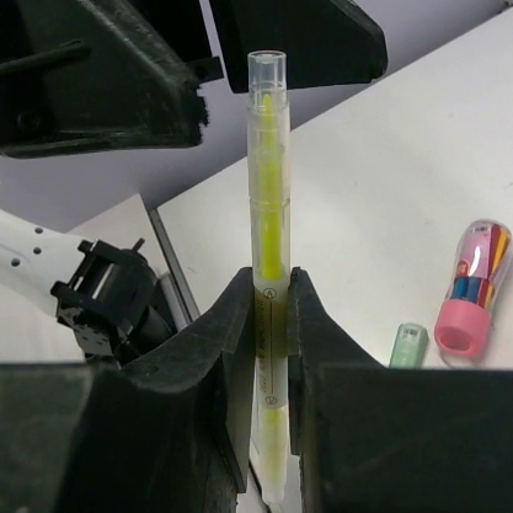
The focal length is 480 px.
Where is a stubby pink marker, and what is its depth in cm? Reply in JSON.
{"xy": [485, 256], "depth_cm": 43.7}
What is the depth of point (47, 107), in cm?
13.9
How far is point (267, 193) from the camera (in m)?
0.110
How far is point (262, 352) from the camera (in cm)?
10.6
